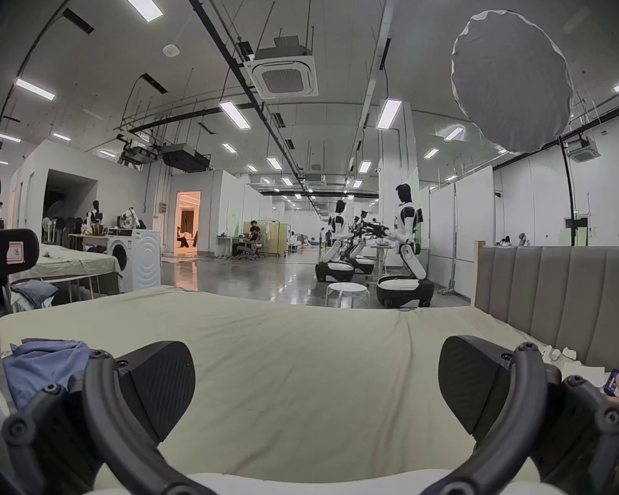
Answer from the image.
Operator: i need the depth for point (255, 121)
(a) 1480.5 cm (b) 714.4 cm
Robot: (b) 714.4 cm
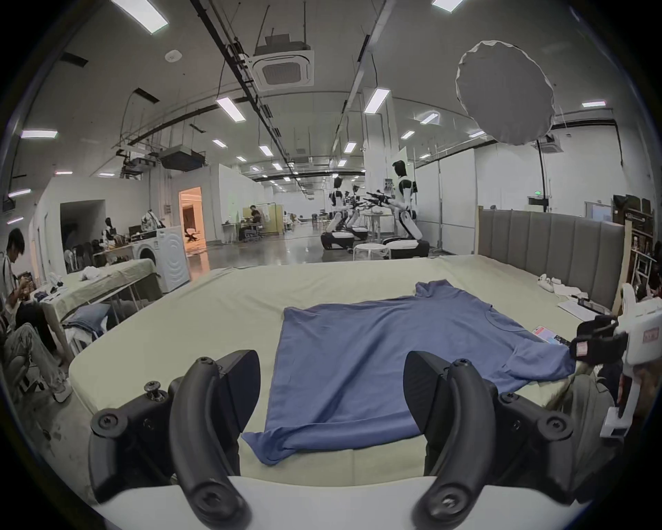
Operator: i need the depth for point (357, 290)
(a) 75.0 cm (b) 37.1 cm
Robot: (a) 75.0 cm
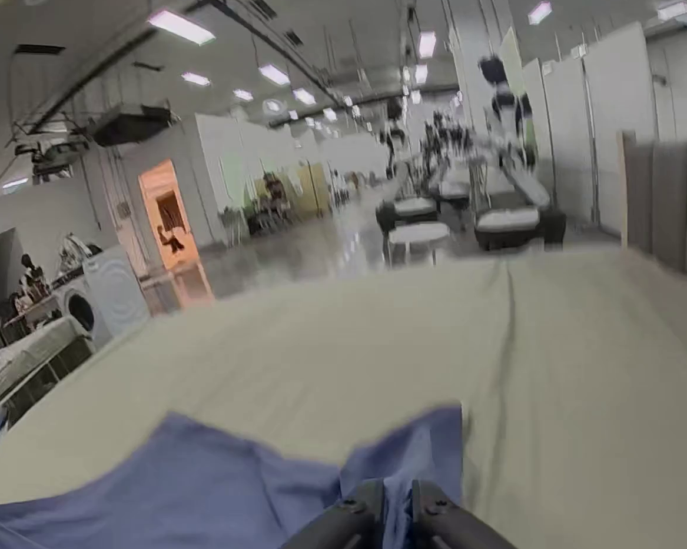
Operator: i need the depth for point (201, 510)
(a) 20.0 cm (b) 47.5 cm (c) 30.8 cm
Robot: (c) 30.8 cm
